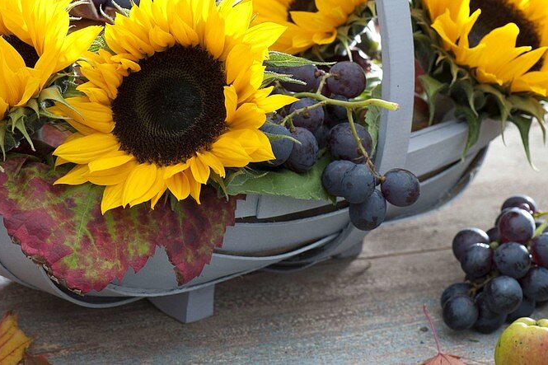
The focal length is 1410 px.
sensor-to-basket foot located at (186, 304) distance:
84.5 cm
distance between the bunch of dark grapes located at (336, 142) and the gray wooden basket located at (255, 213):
6.2 cm
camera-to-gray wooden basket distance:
79.2 cm
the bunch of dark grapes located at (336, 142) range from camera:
80.3 cm
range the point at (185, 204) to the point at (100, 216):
4.8 cm
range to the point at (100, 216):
76.7 cm
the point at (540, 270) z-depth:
85.7 cm
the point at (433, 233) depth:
97.0 cm
